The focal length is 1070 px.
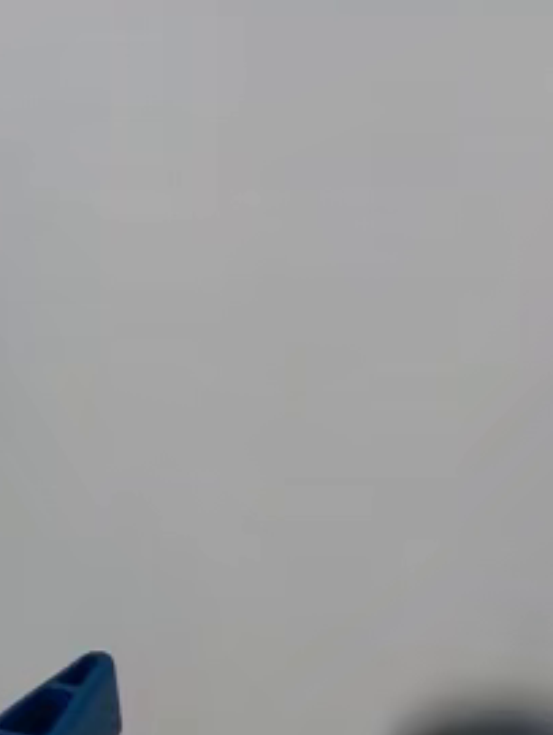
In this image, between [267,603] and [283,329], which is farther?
[267,603]

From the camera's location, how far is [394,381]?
21.2 centimetres

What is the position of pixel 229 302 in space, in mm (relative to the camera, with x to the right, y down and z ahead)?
(-10, -15, 244)

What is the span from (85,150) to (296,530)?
10.7cm

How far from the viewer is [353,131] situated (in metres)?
0.200

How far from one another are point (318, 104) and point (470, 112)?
3.6cm

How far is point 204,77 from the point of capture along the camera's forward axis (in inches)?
8.94

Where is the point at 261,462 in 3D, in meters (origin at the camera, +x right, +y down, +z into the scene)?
(-0.003, 0.022, 0.253)

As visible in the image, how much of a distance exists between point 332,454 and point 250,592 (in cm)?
5.9

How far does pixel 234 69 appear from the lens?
22.0 centimetres

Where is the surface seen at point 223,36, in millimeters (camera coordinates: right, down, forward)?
(-10, -67, 219)

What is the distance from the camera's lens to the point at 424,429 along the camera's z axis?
0.690 ft

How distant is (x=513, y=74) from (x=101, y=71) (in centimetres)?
11.7

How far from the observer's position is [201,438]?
26.9 centimetres

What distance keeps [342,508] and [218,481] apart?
44mm

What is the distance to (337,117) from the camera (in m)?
0.202

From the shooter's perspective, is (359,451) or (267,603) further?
(267,603)

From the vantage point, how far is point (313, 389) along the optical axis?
0.231m

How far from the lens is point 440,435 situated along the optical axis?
0.208m

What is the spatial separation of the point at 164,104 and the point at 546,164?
0.331ft
